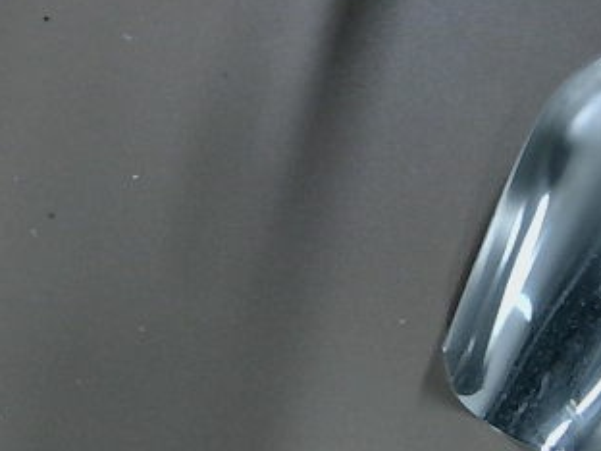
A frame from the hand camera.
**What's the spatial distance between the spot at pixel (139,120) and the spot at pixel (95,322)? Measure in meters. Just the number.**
0.075

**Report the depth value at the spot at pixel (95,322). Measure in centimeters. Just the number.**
31.9

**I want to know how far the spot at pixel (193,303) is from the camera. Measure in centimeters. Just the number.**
31.9

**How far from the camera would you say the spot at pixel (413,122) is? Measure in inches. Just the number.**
12.8

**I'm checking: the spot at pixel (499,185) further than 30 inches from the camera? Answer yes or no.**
No

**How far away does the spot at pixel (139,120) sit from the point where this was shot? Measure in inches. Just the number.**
12.8

